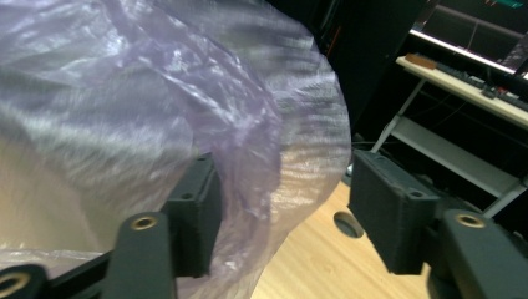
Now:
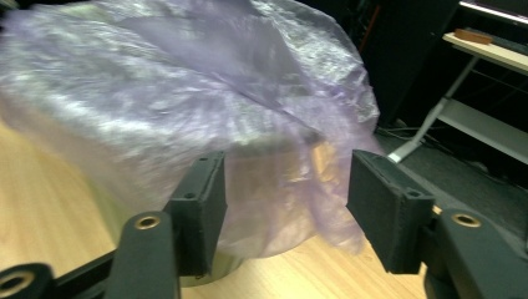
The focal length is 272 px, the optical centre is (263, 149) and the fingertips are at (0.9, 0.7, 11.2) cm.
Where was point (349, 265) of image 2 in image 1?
[309, 279]
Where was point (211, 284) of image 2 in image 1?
out of view
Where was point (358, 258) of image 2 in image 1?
[317, 271]
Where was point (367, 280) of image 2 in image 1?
[326, 293]
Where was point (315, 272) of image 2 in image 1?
[276, 287]
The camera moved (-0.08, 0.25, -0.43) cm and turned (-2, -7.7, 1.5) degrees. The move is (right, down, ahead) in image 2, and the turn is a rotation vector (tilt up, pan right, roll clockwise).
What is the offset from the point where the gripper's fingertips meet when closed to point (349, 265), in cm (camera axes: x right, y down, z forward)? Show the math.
Match in image 1: (309, 279)
Lens distortion: small
Without the rotation = (309, 279) rotated by (2, 7.7, -1.5) degrees = (350, 270)
Shift in y = 270 - 265 = 5 px, too small to triangulate
Estimated depth ≈ 31.3 cm
Right of the camera ≈ 10.0 cm
Down from the camera ≈ 13.5 cm
Offset = (right, down, depth) - fingertips = (10.0, 13.5, 31.3) - (0.9, 0.7, 11.2) = (9.1, 12.8, 20.1) cm
Is that point where the fingertips would close? no
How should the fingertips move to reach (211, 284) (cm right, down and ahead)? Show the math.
Match in image 1: out of view, so can't triangulate
Estimated depth ≈ 26.3 cm
Right of the camera ≈ -5.1 cm
Down from the camera ≈ 13.2 cm
Offset = (right, down, depth) - fingertips = (-5.1, 13.2, 26.3) - (0.9, 0.7, 11.2) = (-6.0, 12.5, 15.1) cm
Is that point where the fingertips would close? no
